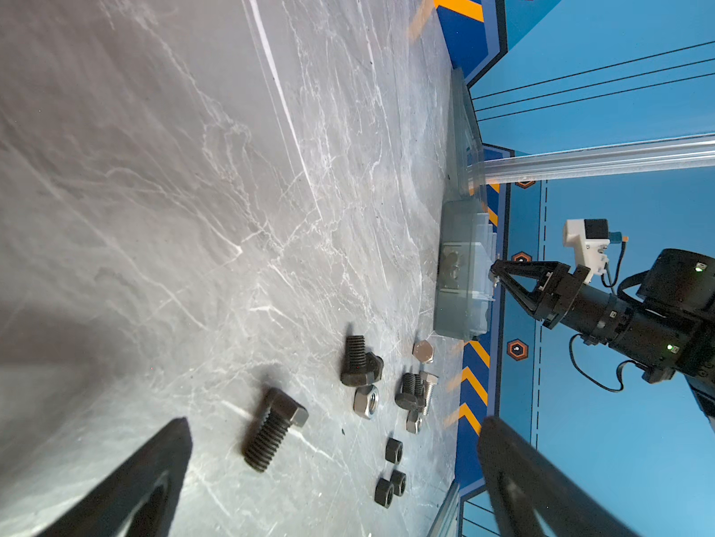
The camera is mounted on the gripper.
distance camera to the spot at pixel (274, 245): 16.0 cm
the spot at pixel (400, 194) z-depth: 32.0 cm
the spot at pixel (554, 190) depth estimate: 75.5 cm
range delta the spot at pixel (469, 389) minus the spot at pixel (77, 417): 68.7 cm
the spot at pixel (305, 451) distance from lens: 19.6 cm
d(the spot at pixel (554, 190), the spot at pixel (469, 389)): 49.7 cm
